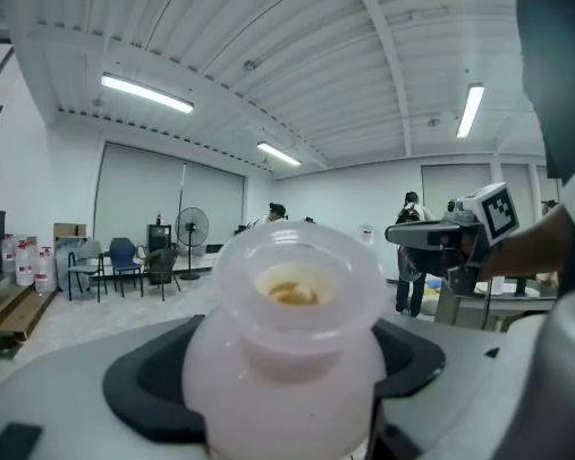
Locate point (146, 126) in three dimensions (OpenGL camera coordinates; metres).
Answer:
(-2.637, 1.969, -2.338)

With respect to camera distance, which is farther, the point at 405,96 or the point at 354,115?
the point at 354,115

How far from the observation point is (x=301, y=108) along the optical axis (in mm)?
2216

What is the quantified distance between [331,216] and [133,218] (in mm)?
4364

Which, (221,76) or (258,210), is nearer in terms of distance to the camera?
(221,76)

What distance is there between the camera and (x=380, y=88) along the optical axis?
163.2 cm

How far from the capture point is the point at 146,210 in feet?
9.18

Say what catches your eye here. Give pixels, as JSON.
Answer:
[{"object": "container", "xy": [292, 359]}]

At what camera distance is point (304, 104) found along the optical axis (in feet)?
7.01

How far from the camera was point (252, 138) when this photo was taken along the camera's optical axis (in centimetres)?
315.6

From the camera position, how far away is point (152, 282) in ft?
7.94

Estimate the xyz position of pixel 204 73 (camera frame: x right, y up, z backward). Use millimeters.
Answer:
(-958, 1872, -1456)

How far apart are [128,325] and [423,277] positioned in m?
3.28

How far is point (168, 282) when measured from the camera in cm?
262.8

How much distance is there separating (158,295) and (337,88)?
376.8cm

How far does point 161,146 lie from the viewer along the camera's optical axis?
9.133 ft

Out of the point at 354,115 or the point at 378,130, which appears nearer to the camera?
the point at 354,115

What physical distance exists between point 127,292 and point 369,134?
15.690 feet
